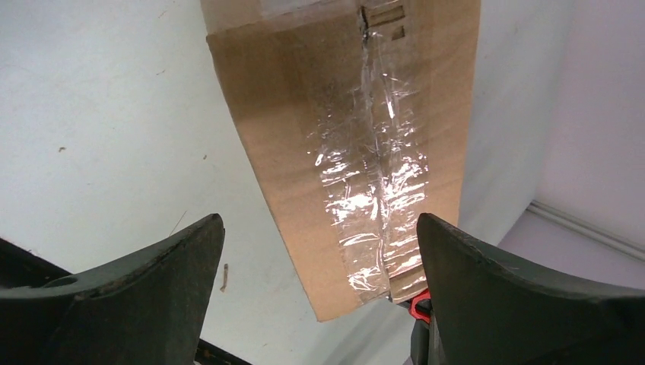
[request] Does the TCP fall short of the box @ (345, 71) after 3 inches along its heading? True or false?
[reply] False
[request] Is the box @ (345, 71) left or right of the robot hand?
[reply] Right
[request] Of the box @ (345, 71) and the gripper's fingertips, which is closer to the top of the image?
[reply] The box @ (345, 71)
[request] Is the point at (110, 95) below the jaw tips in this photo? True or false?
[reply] False
